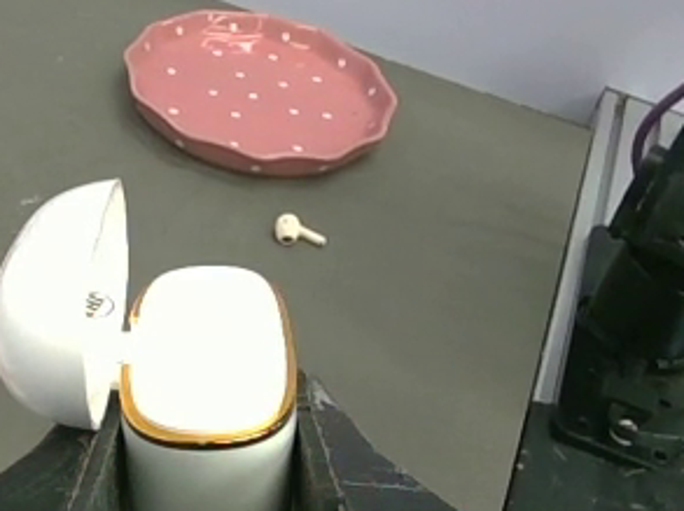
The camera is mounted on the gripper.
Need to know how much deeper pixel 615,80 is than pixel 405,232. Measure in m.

0.211

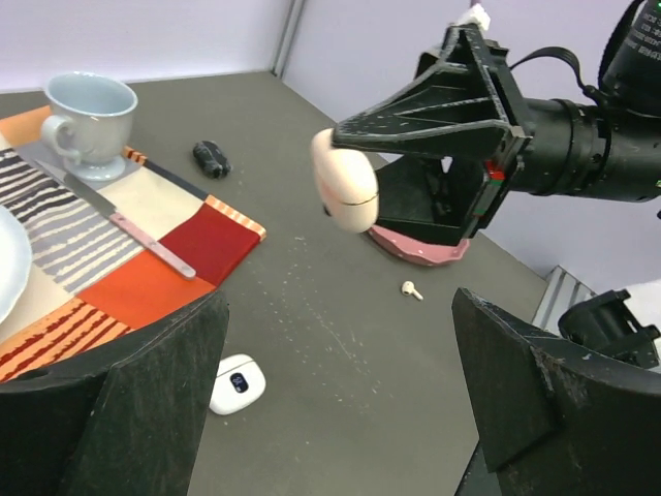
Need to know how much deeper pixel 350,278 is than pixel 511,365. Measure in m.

0.423

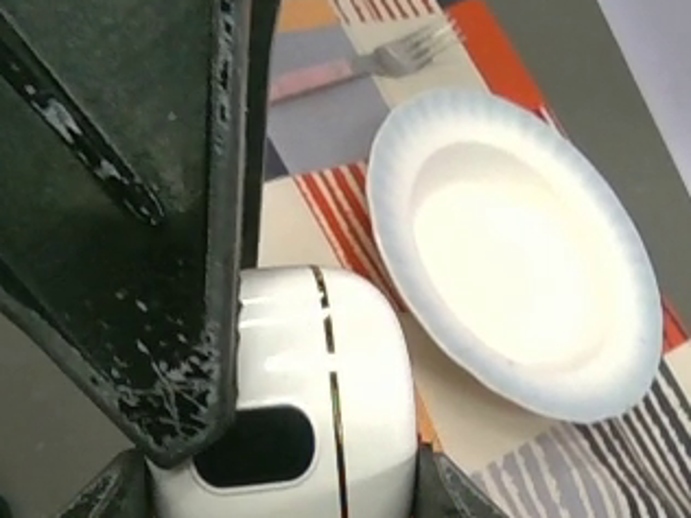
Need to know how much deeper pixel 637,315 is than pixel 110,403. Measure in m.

0.393

